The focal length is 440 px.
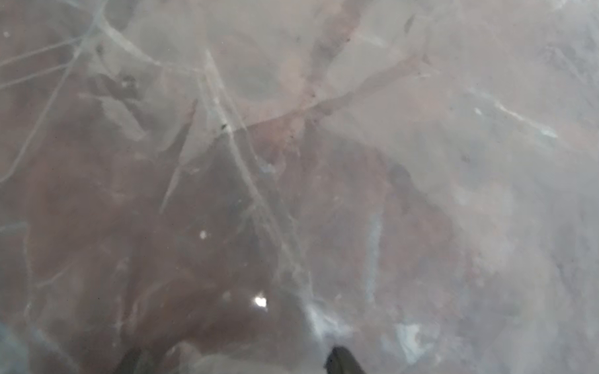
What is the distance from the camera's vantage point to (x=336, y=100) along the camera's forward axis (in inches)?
4.83

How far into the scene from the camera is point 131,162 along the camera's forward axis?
0.321ft

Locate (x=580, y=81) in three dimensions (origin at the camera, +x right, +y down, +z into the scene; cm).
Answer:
(9.6, -3.6, 16.7)

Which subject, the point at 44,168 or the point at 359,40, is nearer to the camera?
the point at 44,168

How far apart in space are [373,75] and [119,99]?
0.233ft

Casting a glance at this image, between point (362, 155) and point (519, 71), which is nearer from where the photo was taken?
point (362, 155)

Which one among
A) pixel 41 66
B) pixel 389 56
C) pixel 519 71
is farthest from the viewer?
pixel 519 71

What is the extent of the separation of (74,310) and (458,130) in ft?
0.376

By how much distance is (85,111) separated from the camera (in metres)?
0.093

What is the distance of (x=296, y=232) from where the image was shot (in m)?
0.117

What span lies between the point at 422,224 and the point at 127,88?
0.088 metres

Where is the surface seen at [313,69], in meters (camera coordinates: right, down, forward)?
(0.003, -0.030, 0.120)

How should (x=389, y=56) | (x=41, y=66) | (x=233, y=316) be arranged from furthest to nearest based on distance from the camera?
1. (x=389, y=56)
2. (x=233, y=316)
3. (x=41, y=66)

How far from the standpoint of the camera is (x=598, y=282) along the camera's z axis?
0.545 ft

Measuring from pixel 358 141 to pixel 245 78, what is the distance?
3.6cm

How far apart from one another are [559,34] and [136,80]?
14.6 cm

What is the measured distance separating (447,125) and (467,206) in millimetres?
23

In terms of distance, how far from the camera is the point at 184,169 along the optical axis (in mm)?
103

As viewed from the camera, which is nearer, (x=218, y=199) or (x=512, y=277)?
(x=218, y=199)

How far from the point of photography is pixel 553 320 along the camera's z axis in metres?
0.156

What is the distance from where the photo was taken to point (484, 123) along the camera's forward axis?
14.7 centimetres

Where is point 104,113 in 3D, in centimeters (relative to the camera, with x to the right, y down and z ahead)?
(-4.5, -1.6, 9.5)

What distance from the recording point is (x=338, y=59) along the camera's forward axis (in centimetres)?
12.3
